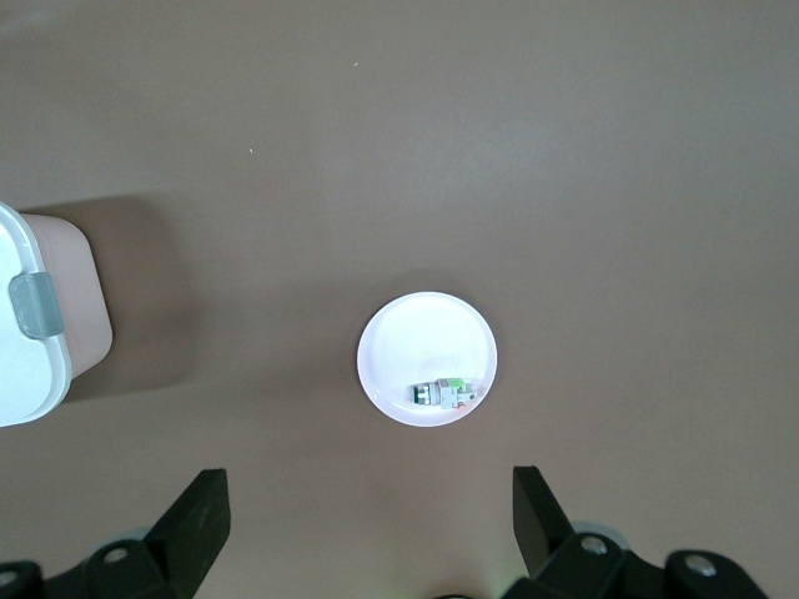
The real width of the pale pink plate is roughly 18.6 cm.
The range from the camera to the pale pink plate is 64.4 cm.
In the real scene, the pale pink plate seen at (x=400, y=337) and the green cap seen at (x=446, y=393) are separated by 9.7 cm, point to point.
